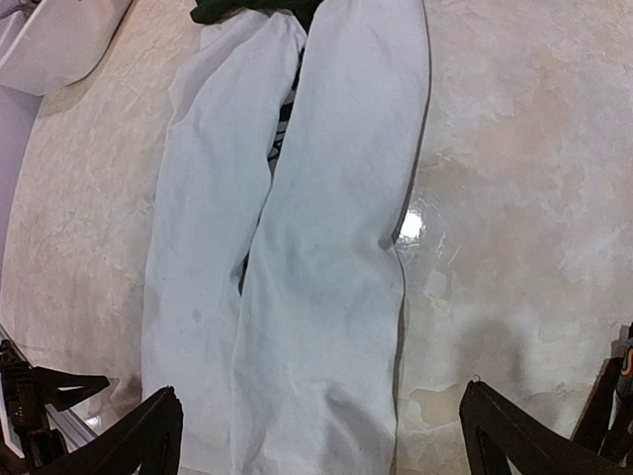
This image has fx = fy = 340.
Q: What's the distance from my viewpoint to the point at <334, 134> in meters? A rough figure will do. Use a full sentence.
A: The estimated depth of the point at <334, 134> from the camera is 0.24 m.
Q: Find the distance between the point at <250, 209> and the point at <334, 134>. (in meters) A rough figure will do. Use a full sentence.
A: Measured in 3D, the distance from the point at <250, 209> to the point at <334, 134> is 0.08 m.
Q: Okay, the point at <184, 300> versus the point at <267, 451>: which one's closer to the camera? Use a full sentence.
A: Comparing the point at <184, 300> and the point at <267, 451>, the smaller distance from the camera belongs to the point at <267, 451>.
